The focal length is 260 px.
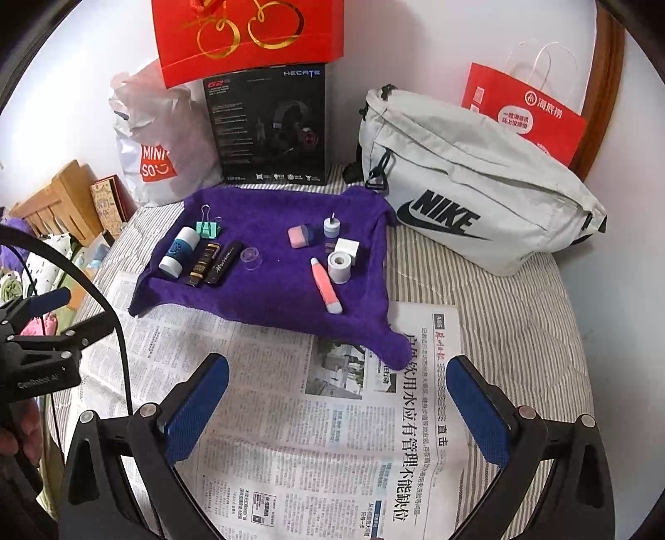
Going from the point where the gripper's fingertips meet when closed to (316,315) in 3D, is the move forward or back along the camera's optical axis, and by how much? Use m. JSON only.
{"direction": "forward", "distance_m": 0.134}

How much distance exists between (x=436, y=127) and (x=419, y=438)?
38.0cm

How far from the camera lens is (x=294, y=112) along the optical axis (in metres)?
0.342

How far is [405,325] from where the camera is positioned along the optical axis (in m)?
0.294

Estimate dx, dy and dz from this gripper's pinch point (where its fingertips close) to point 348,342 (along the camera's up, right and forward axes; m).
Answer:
(-0.031, 0.011, 0.155)

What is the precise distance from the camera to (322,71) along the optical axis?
0.281 metres

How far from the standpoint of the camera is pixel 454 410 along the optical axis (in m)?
0.233

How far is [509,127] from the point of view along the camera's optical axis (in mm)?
293

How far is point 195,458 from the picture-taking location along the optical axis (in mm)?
191

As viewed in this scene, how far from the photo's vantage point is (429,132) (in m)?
0.290

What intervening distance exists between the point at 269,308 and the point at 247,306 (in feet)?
0.087

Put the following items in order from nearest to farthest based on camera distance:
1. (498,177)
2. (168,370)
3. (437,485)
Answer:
(437,485)
(168,370)
(498,177)

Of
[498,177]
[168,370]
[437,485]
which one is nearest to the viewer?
[437,485]

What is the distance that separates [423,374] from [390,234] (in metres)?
0.218

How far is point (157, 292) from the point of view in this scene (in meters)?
0.290

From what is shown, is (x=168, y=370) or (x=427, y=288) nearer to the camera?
(x=168, y=370)

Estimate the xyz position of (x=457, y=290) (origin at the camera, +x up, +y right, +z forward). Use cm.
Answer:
(-1.1, 16.7, 32.9)

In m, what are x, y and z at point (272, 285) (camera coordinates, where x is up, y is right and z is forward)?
(-0.005, -0.084, 0.322)

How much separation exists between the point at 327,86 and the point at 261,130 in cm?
13.6

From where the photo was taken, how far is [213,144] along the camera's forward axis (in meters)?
0.399

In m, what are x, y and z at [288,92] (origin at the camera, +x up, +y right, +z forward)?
(0.295, -0.077, 0.311)

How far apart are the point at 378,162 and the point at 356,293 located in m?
0.190

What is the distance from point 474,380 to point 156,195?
0.570 meters

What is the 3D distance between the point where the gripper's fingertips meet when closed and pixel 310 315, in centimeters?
13.7

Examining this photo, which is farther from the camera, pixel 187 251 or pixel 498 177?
pixel 187 251

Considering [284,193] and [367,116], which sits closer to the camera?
[367,116]

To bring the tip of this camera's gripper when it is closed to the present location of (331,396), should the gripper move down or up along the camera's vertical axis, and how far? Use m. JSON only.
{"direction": "down", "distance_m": 0.083}
